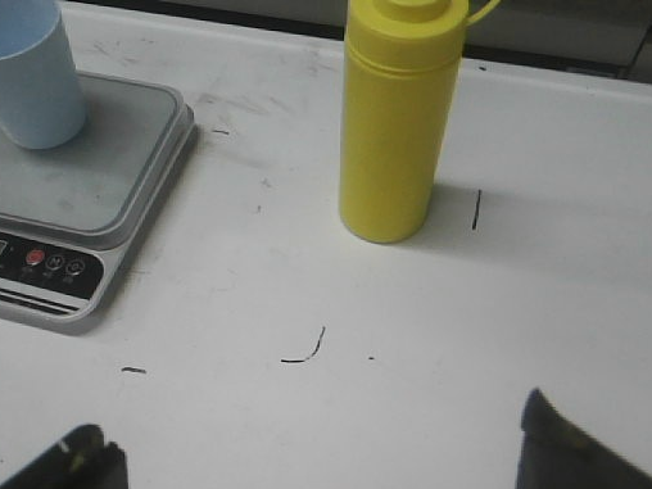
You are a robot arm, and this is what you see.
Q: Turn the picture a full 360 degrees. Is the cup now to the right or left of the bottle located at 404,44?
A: Left.
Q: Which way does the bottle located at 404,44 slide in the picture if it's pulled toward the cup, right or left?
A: Left.
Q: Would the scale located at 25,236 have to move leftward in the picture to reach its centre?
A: No.
